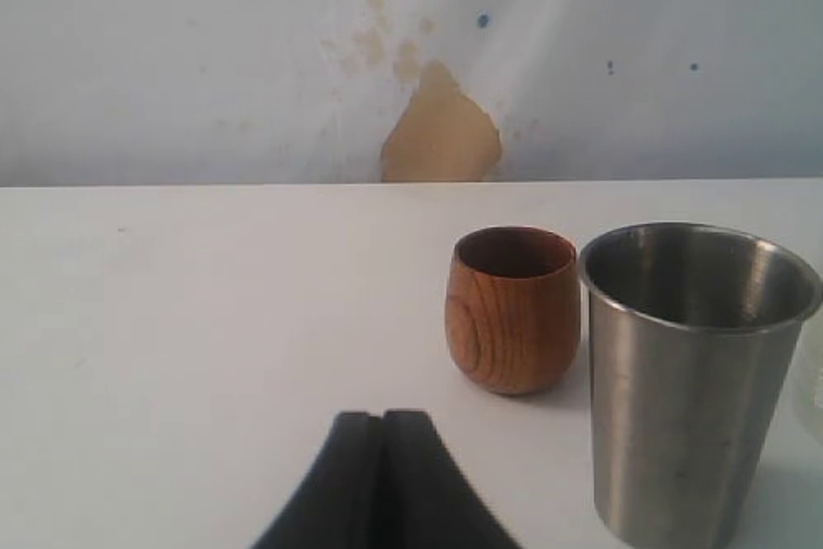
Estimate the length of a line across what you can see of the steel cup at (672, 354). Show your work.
Actual size ≈ 13.6 cm
Edge pixels: (607, 526), (720, 228)
Apparent size = √((720 - 607)² + (526 - 228)²) = 319 px
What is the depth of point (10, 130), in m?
0.75
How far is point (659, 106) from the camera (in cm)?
71.6
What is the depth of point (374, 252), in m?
0.61
